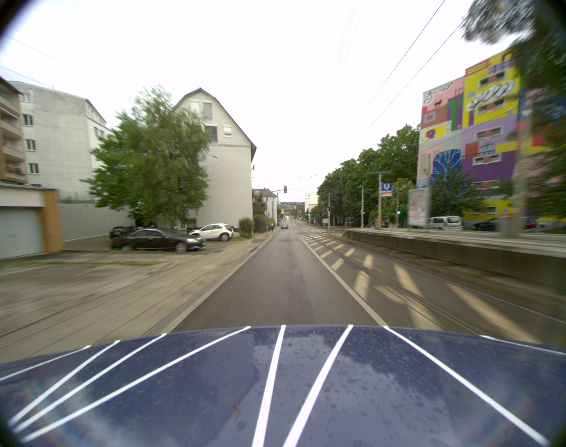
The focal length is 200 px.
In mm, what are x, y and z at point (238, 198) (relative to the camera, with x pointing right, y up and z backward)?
(-5679, 3334, -24624)

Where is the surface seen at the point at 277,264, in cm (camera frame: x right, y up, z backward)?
(-25, -157, -797)

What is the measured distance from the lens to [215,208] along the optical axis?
2412 cm

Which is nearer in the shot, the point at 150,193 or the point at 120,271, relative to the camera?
the point at 120,271

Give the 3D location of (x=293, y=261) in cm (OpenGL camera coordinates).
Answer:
(41, -154, -859)

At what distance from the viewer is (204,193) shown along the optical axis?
20.4 m

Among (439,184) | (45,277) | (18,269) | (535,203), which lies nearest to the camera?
(45,277)

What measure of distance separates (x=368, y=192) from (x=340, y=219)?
118 feet

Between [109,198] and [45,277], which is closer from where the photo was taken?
[45,277]

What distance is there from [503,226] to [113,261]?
46.5ft

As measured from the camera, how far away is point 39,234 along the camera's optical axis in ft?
32.2

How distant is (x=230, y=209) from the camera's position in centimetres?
2450

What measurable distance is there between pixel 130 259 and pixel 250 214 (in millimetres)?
16611

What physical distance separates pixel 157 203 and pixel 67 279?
13.5 m

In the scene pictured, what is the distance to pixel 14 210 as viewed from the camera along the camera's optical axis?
895 cm

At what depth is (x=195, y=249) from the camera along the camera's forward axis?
1099 cm

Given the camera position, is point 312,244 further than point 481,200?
No

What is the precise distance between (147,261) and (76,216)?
2160cm

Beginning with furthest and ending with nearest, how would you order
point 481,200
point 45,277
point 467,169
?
point 467,169 > point 481,200 > point 45,277

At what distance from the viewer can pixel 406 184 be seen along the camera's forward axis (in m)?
26.7

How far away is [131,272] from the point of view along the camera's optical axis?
21.7ft

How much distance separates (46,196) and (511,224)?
62.2 feet

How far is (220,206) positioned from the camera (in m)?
24.2
